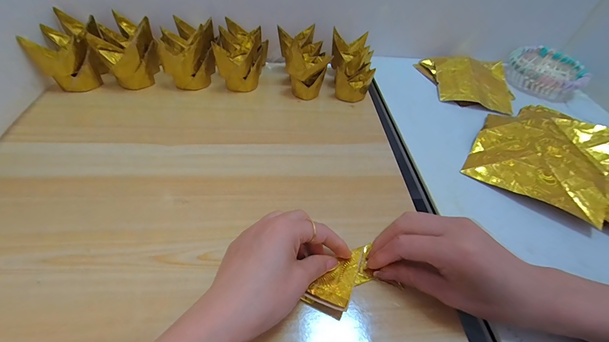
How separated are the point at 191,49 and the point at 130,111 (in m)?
0.116

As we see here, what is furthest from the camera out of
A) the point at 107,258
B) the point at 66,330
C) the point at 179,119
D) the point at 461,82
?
the point at 461,82

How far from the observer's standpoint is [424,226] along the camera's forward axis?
218mm

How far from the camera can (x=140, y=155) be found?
0.312m

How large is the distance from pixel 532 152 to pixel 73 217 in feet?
1.644

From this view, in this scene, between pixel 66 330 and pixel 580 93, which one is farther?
pixel 580 93

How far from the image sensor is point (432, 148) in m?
0.348

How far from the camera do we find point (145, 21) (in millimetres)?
394

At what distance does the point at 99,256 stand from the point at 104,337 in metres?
0.067

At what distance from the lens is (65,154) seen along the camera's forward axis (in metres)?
0.305

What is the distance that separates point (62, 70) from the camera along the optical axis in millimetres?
359

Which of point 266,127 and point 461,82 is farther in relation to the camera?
point 461,82

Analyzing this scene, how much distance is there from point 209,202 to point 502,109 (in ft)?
1.462

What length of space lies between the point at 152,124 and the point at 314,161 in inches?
8.39

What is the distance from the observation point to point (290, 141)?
0.350 m

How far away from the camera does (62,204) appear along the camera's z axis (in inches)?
10.53

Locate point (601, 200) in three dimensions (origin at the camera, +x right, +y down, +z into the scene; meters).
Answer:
(0.320, 0.032, 0.295)

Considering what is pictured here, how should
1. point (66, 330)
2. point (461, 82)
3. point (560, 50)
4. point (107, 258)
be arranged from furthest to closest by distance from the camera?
point (560, 50), point (461, 82), point (107, 258), point (66, 330)

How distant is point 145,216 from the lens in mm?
264

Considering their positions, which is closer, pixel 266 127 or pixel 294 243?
pixel 294 243

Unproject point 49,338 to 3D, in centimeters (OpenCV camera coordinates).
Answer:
(-18.3, 12.0, 19.7)

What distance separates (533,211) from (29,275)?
480 millimetres

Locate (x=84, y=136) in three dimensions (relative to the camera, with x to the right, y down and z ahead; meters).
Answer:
(-0.261, -0.041, 0.325)
